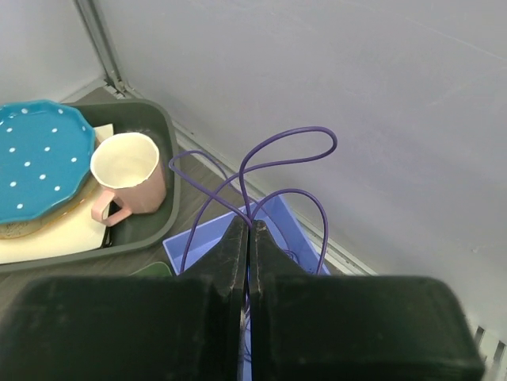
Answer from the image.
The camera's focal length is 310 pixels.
**Say the depth of the dotted blue plate. Use cm. Reply in plain English.**
Measured from the camera, the dotted blue plate is 44.7 cm away.

**real length of the pink mug, in cm? Reply in plain English.**
Physically, the pink mug is about 11.6 cm in length.

**Can you tell how far the dark tray is from the camera, in cm? Reply in plain English.**
The dark tray lies at roughly 51.2 cm from the camera.

